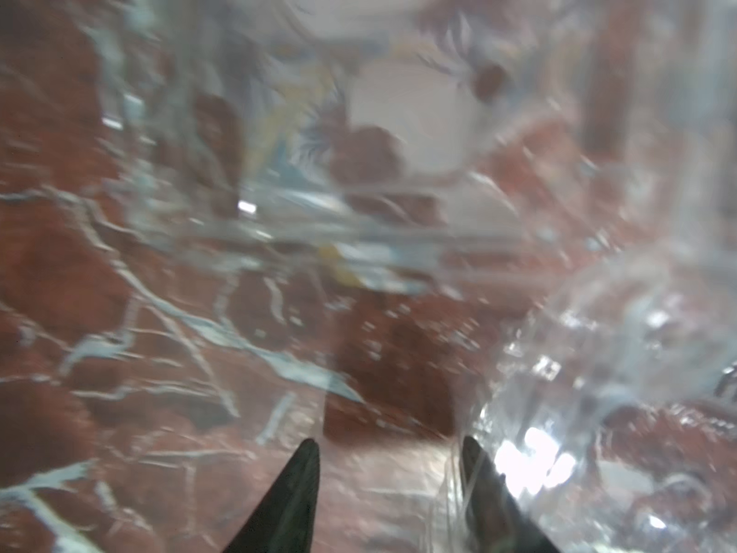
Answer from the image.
### which is nearer, the point at (x=493, y=42) or the point at (x=214, y=373)
The point at (x=493, y=42).

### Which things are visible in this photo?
Transparent container-like objects, a red-brown marbled surface with pale veins, and two dark gripper fingertips are visible.

### Estimate the camera's range to the red-brown marble desk near (x=90, y=286).
10.9 centimetres.

### What's the distance between the point at (x=207, y=362) and the red-brown marble desk near (x=90, y=286)?
4.5 centimetres.

### Depth reading at the point at (x=466, y=441)?
9.1 centimetres.

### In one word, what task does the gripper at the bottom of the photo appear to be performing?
Grasping

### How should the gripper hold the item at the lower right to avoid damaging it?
Gently, with light pressure

